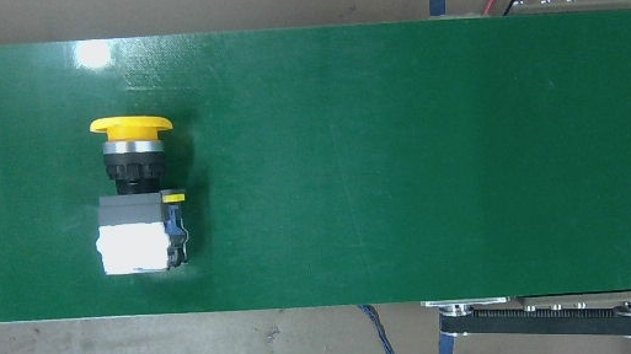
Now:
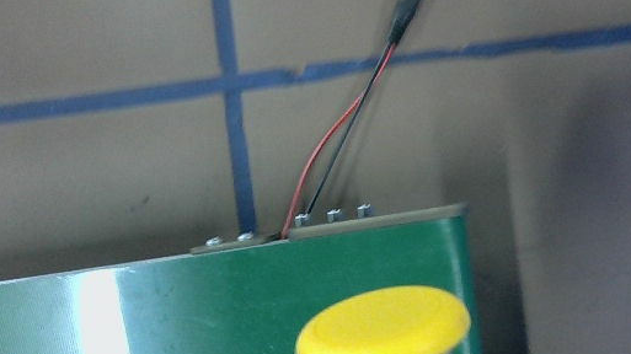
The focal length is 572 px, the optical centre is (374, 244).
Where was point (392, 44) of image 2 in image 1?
out of view
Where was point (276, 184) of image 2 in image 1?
[465, 6]
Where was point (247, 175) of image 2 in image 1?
out of view
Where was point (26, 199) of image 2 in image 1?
[247, 0]
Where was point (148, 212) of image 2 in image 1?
[352, 20]
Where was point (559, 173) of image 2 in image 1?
out of view
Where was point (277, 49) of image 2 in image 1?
out of view
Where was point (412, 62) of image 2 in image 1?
out of view
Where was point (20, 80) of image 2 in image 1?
out of view
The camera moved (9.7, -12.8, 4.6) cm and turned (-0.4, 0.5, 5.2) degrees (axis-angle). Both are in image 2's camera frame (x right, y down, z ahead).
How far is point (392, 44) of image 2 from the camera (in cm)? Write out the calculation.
Match in image 1: out of view, so can't triangulate
Estimated depth: about 31.5 cm
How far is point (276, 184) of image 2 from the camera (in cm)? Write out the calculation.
Match in image 1: (465, 6)
Lens distortion: small
Corrected for the turn = (465, 6) rotated by (0.4, -0.5, -5.2) degrees = (438, -5)
Disparity in y = -5 - 184 = -189 px
Pixels from centre = -5 - 244 = -249 px
Depth = (focal length * move down - pixels from centre * move ahead) / disparity = (572 * (-12.8) - (-249) * 4.6) / (-189) = (-7321.6 - (-1145.4)) / (-189) = -6176.2 / (-189) = 32.7 cm
